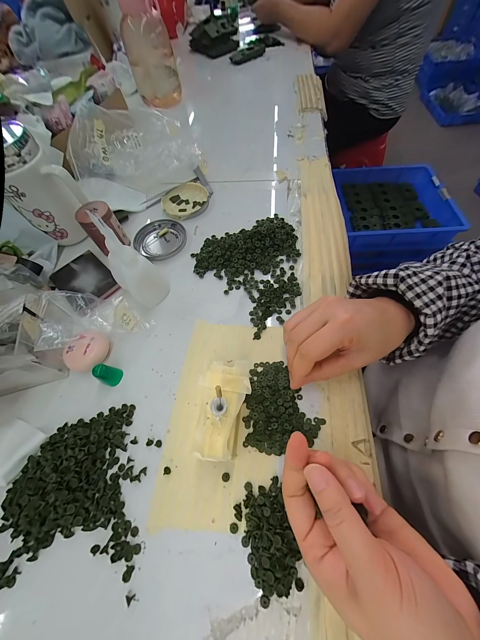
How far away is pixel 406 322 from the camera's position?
22.6 cm

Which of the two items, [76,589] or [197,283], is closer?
[76,589]

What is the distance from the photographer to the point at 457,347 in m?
0.220

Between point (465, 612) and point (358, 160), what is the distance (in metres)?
1.418

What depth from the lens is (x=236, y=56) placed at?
0.719 meters

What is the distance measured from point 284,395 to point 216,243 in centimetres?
23.4

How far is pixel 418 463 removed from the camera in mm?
248

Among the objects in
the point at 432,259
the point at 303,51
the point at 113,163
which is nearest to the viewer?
the point at 432,259

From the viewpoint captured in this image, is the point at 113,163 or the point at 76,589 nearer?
the point at 76,589

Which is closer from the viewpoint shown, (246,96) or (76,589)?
(76,589)

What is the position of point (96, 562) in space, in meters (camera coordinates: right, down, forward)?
(-0.118, 0.199, 0.196)

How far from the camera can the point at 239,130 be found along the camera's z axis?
110.9cm

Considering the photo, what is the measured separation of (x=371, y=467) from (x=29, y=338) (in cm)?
34.9

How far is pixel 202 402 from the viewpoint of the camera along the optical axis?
0.222 metres

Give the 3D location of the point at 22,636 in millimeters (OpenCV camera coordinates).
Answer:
(-166, 242, 183)

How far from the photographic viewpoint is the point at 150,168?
42.6cm

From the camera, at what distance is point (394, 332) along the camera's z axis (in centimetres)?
22.2

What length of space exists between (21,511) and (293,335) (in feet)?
0.938

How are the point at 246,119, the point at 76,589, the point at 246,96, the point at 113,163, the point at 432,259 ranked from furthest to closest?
the point at 246,119 > the point at 246,96 > the point at 113,163 > the point at 432,259 > the point at 76,589

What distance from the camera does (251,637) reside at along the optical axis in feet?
0.565

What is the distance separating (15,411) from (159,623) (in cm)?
24.1

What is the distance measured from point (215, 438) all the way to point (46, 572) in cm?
17.4

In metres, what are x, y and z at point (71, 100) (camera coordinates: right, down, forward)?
(-0.301, -0.392, 0.427)
